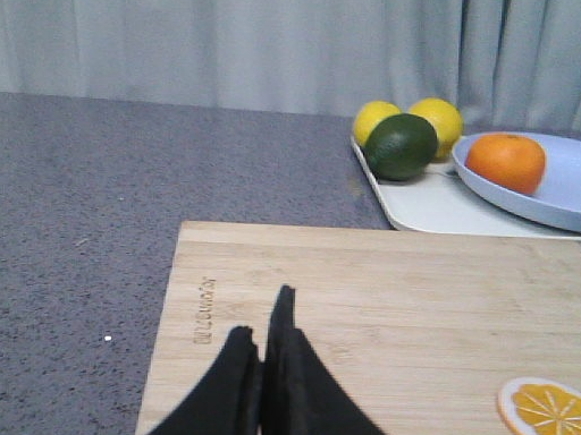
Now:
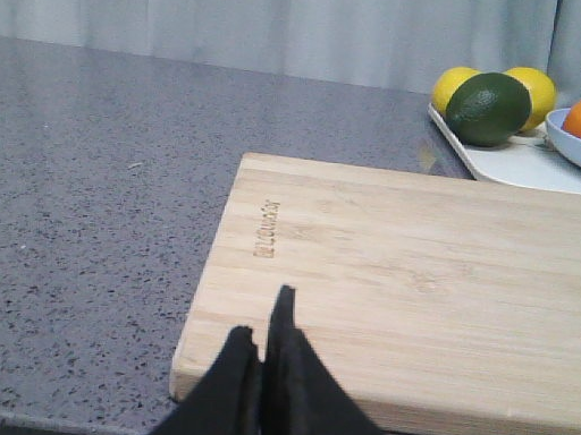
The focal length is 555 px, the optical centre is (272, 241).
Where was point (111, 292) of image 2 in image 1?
[72, 390]
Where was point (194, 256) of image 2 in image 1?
[143, 341]
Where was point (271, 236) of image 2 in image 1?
[208, 318]
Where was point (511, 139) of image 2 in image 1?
[425, 169]
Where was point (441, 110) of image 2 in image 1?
[362, 146]
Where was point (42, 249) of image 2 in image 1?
[6, 351]
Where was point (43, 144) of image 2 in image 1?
out of view
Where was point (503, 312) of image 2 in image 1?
[400, 375]
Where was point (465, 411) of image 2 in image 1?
out of view
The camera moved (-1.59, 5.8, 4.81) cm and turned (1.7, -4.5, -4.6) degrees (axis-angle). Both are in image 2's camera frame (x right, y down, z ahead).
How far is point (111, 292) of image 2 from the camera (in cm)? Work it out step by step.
Same point in image 1: (72, 390)
Lens distortion: small
Without the rotation = (72, 390) rotated by (-1.7, 4.5, 4.6) degrees = (107, 389)
Parallax in y = 389 − 292 = 97 px
Pixels from centre = 389 − 241 = 148 px
Depth = (focal length × move down − pixels from centre × move ahead) ÷ parallax = (555 × 5.8 − 148 × 4.81) ÷ 97 = (3219 − 711.88) ÷ 97 = 2507.12 ÷ 97 = 25.8 cm
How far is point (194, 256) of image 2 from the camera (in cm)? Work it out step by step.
Same point in image 1: (143, 341)
Lens distortion: small
Without the rotation = (143, 341) rotated by (-1.7, 4.5, 4.6) degrees = (179, 348)
Parallax in y = 348 − 256 = 92 px
Pixels from centre = 348 − 241 = 107 px
Depth = (focal length × move down − pixels from centre × move ahead) ÷ parallax = (555 × 5.8 − 107 × 4.81) ÷ 92 = (3219 − 514.67) ÷ 92 = 2704.33 ÷ 92 = 29.4 cm
